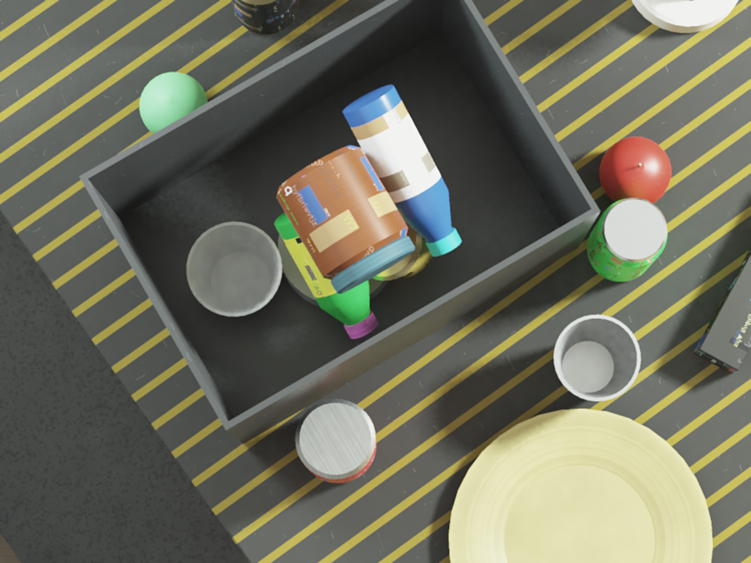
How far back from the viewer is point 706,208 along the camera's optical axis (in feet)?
6.796

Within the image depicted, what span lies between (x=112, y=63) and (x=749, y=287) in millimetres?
664

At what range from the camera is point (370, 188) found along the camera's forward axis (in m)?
1.851

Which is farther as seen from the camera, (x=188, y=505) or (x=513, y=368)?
(x=188, y=505)

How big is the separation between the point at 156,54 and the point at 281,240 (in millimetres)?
239

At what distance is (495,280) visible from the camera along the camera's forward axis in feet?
6.260

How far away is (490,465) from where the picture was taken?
2.026 m

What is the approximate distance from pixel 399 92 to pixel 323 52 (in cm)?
19.7

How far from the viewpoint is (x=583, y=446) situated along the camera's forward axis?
6.667ft

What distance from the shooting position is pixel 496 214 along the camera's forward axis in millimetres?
2069

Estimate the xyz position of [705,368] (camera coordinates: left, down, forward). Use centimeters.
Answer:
(-32.1, 8.5, 205.1)

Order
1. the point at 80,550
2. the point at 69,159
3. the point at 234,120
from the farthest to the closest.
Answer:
the point at 80,550 → the point at 69,159 → the point at 234,120

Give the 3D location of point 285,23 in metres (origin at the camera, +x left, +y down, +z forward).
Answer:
(0.089, -0.255, 2.079)

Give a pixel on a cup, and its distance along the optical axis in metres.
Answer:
[597,357], 2.049 metres

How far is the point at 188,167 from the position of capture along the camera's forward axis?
2.032 m

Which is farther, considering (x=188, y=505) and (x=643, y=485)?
(x=188, y=505)

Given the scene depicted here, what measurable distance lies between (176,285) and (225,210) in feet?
0.290

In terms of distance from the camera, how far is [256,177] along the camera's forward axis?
6.809 ft
